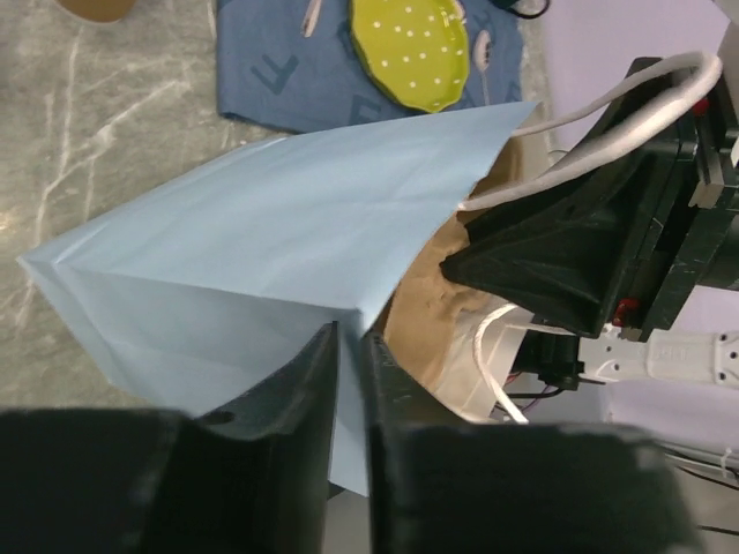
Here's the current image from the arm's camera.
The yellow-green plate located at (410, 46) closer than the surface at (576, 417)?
yes

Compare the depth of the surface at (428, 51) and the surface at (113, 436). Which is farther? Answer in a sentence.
Out of the surface at (428, 51) and the surface at (113, 436), the one further from the camera is the surface at (428, 51).

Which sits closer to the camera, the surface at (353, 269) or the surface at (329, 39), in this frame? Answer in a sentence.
In the comparison between the surface at (353, 269) and the surface at (329, 39), the closer to the camera is the surface at (353, 269).

